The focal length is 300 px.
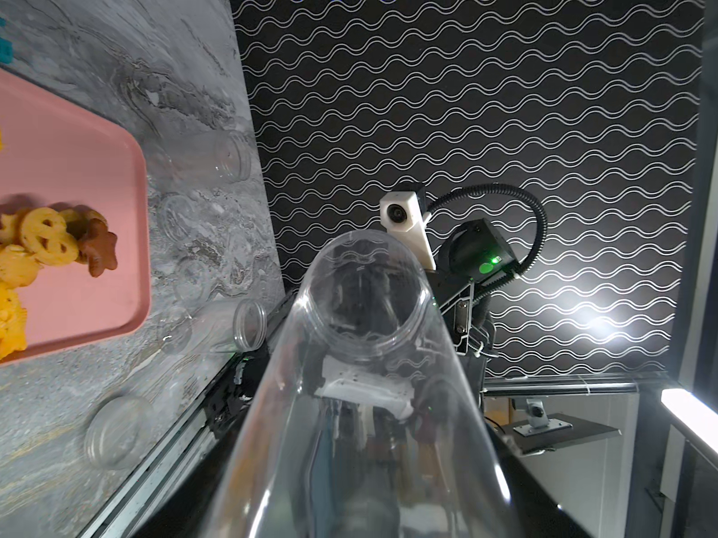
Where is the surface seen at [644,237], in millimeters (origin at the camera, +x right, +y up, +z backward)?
(626, 65, -651)

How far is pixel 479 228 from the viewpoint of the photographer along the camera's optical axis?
1.059 ft

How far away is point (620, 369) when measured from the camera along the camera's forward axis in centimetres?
74.4

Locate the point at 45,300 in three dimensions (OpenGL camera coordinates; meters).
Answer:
(-0.280, -0.026, -0.273)

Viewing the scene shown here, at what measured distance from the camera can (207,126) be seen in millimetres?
517

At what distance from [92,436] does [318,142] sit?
2.041 ft

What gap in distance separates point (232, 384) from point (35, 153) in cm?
39.1

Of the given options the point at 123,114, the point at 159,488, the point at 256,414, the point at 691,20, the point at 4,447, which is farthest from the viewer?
the point at 691,20

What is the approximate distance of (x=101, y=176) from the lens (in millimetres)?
325

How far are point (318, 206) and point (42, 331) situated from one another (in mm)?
553

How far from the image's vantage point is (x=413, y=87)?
652 mm

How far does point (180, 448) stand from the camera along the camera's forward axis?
42.4 centimetres

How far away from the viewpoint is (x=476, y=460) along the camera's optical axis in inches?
2.74

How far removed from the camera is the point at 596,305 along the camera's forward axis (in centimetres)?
70.8

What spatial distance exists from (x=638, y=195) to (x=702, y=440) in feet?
1.474

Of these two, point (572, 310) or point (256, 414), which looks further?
point (572, 310)

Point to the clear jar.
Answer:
(366, 372)

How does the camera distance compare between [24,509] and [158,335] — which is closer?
[24,509]
